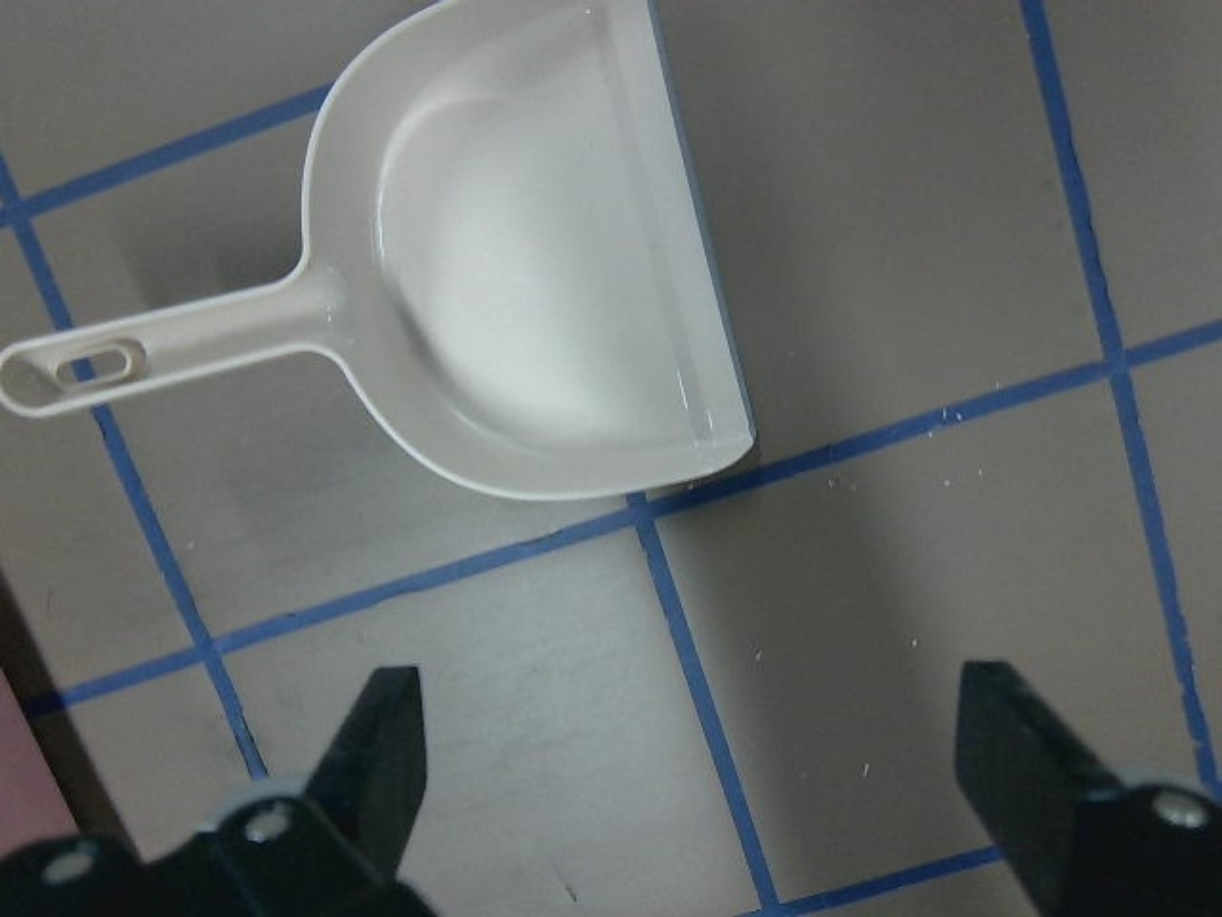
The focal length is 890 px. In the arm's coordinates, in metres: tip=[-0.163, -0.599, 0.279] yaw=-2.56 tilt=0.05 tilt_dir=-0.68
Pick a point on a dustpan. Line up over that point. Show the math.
Dustpan: at (503, 277)
Spot straight below the gripper: (673, 448)
Error right in the picture ≈ -0.078 m
Error up in the picture ≈ 0.081 m
Picture right, in the arm's axes = (cos(yaw), sin(yaw)) = (cos(-2.56), sin(-2.56)) = (-0.836, -0.549)
Picture up, in the arm's axes = (-sin(yaw), cos(yaw)) = (0.549, -0.836)
Move = error right * picture right + error up * picture up = -0.078 * (-0.836, -0.549) + 0.081 * (0.549, -0.836) = (0.110, -0.025) m
Target = tip + move = (-0.163, -0.599) + (0.110, -0.025) = (-0.053, -0.624) m
Length of the move = sqrt(0.110^2 + (-0.025)^2) = 0.113 m
Lined up before the move (within 0.02 m)? 0.113 >= 0.02, so no
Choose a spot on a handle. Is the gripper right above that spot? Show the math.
Handle: at (83, 367)
Spot straight below the gripper: (673, 448)
Error right in the picture ≈ -0.246 m
Error up in the picture ≈ 0.047 m
Picture right, in the arm's axes = (cos(yaw), sin(yaw)) = (cos(-2.56), sin(-2.56)) = (-0.836, -0.549)
Picture up, in the arm's axes = (-sin(yaw), cos(yaw)) = (0.549, -0.836)
Move = error right * picture right + error up * picture up = -0.246 * (-0.836, -0.549) + 0.047 * (0.549, -0.836) = (0.231, 0.096) m
Target = tip + move = (-0.163, -0.599) + (0.231, 0.096) = (0.068, -0.503) m
Length of the move = sqrt(0.231^2 + 0.096^2) = 0.250 m
Lined up (within 0.02 m)? 0.250 >= 0.02, so no
